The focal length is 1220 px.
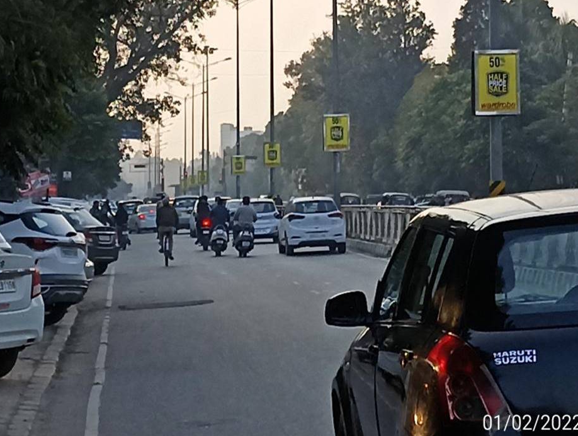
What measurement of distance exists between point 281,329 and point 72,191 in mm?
53119

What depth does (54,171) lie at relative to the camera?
197 ft

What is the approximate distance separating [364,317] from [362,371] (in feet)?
1.09

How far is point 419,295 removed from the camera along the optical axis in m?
5.08

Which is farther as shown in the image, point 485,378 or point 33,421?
point 33,421

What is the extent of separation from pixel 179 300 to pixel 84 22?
736 cm

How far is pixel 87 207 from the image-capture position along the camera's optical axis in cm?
3496

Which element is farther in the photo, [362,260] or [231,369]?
[362,260]

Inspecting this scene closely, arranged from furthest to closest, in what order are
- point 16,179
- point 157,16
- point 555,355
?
point 157,16, point 16,179, point 555,355

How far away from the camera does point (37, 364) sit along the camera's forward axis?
13.6 meters

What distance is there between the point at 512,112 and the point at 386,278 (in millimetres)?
14706

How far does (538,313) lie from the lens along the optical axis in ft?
13.7

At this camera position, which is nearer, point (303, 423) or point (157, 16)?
point (303, 423)

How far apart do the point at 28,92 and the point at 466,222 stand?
10.4 metres

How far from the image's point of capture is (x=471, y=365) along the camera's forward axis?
4054mm

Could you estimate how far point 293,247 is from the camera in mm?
35220

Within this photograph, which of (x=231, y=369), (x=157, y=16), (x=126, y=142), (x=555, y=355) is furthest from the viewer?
(x=126, y=142)

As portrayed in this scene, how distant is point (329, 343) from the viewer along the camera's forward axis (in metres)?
14.7

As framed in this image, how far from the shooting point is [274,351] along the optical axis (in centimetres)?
1425

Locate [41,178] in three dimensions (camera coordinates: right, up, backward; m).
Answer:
(-8.00, 1.27, -39.40)

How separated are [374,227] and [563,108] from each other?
2894 centimetres

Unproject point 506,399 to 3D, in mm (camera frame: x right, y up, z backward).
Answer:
(715, -597, -3999)

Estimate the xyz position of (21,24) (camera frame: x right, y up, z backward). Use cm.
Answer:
(-290, 209, -1317)
